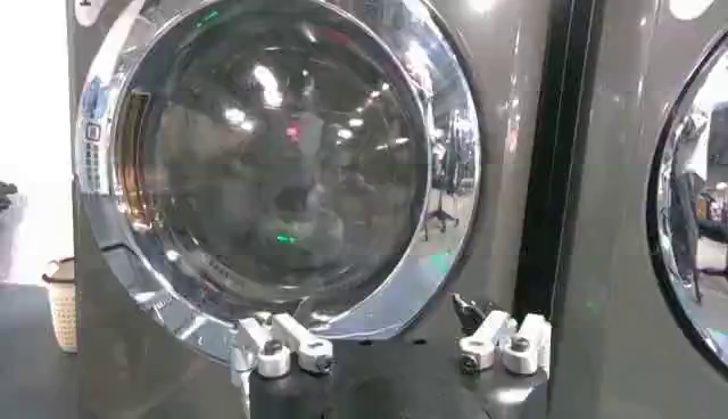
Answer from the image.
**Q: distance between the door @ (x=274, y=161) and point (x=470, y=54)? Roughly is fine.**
Close to 31 centimetres.

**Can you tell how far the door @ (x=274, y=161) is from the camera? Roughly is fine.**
I'd say 56 centimetres.

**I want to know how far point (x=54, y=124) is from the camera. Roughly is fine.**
About 143 centimetres from the camera.

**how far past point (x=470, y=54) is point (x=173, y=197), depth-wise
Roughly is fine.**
Depth difference is 8 centimetres.

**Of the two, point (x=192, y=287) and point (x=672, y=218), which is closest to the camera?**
point (x=672, y=218)

